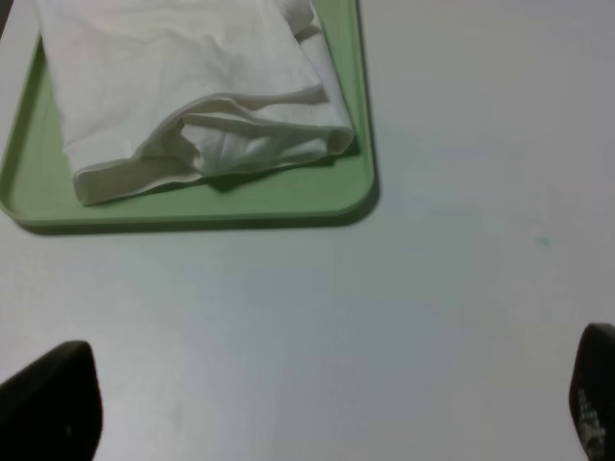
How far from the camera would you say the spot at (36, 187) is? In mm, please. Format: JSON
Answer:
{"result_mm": 398}
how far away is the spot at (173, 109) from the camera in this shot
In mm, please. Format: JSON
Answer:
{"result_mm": 368}
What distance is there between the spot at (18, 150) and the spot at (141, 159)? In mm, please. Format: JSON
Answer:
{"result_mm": 100}
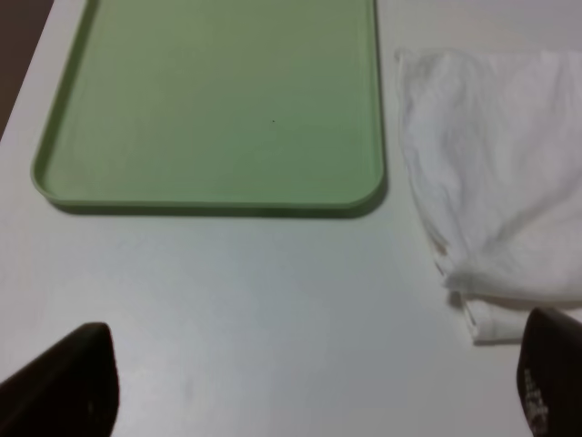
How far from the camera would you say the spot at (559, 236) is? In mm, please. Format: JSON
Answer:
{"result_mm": 361}
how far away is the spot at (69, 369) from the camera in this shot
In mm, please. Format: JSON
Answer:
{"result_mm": 102}
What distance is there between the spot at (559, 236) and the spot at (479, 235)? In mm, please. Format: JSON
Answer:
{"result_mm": 56}
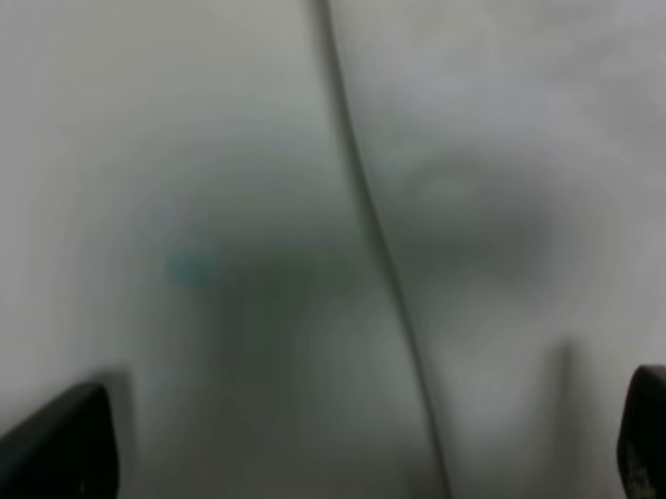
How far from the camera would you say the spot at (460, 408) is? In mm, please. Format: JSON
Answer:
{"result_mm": 150}
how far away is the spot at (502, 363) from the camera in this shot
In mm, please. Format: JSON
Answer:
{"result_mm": 154}
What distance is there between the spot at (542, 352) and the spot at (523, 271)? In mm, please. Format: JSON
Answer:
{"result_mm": 20}
